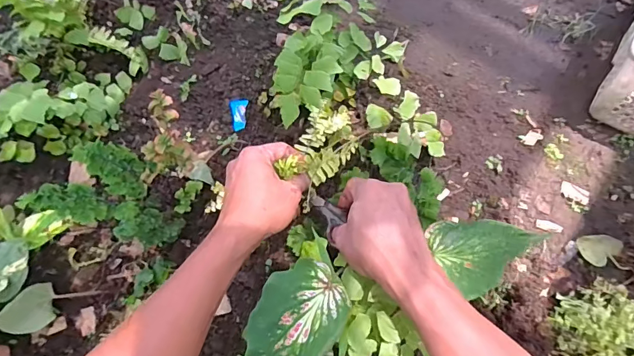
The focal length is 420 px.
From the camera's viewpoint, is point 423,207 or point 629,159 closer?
point 423,207

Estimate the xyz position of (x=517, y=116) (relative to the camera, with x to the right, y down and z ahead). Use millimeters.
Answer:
(299, -92, 622)

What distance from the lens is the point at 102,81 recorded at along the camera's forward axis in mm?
618

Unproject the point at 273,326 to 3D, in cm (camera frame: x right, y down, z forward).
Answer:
(-3.4, 11.5, 33.2)

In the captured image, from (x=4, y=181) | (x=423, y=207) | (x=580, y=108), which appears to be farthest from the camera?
(x=580, y=108)

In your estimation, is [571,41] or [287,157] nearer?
[287,157]

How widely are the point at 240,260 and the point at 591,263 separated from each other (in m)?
0.461

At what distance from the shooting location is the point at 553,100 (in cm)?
65.6

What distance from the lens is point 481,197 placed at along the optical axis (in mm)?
565

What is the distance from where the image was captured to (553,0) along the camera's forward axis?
72.8cm

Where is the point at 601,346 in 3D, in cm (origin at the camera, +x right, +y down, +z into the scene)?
(32.9, 19.5, 49.1)

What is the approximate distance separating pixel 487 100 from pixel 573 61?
0.184 meters

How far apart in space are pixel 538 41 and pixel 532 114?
16.4 centimetres

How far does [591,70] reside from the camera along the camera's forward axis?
67.8 centimetres

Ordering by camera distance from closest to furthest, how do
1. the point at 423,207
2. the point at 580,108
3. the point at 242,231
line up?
the point at 242,231
the point at 423,207
the point at 580,108

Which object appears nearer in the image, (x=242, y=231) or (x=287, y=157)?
(x=242, y=231)

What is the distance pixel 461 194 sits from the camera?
21.73 inches

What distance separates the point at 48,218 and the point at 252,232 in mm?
298

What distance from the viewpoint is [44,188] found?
0.453 meters

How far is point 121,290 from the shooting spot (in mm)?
537

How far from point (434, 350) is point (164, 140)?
347mm

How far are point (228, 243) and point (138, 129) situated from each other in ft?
1.079

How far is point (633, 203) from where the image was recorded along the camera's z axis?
57.8 centimetres
